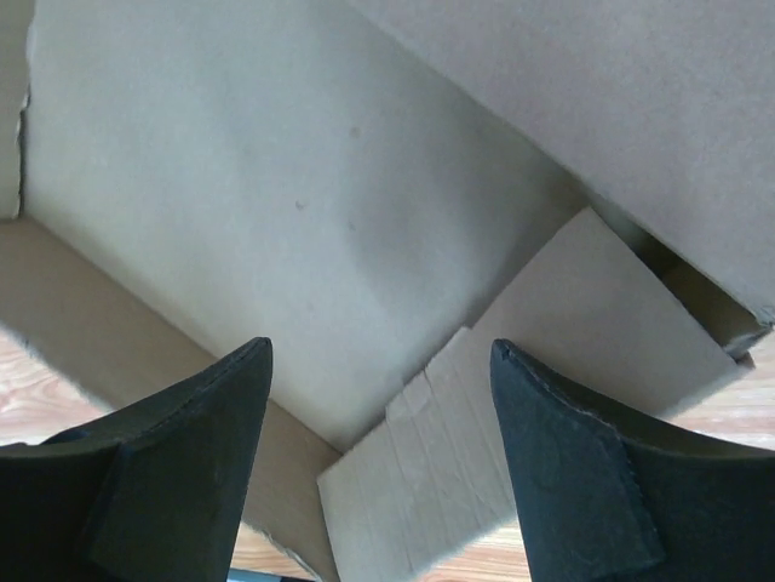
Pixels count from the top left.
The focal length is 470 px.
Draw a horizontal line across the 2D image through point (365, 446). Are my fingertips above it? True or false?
true
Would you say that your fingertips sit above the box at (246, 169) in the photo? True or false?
false
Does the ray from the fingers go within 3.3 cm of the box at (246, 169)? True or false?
false
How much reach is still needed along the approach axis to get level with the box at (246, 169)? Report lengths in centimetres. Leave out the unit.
7.8
